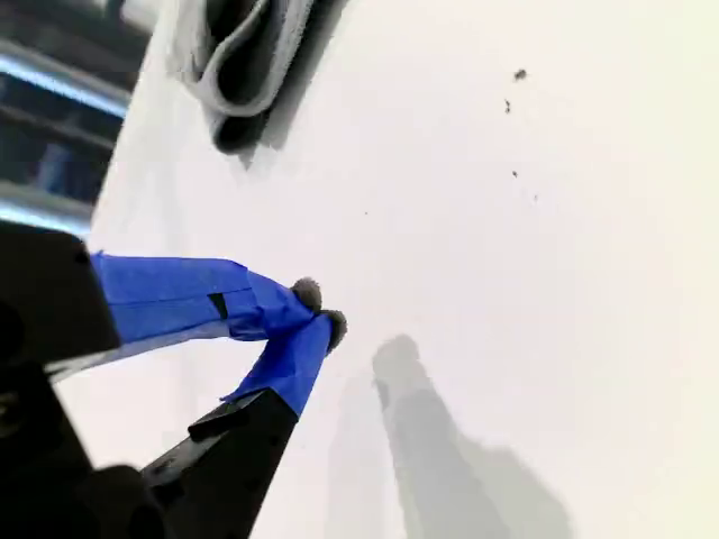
The camera's distance to pixel [645, 96] comes out to 108 millimetres.
Looking through the camera, pixel [693, 322] is about 93 millimetres away.
Along the camera's viewing axis, pixel [582, 416] is 106 millimetres out.
Between pixel [407, 434] and pixel [584, 246], the more distant from the lens is pixel [407, 434].
Checking pixel [589, 341] against pixel [500, 94], the farther from the camera turns out to be pixel [500, 94].
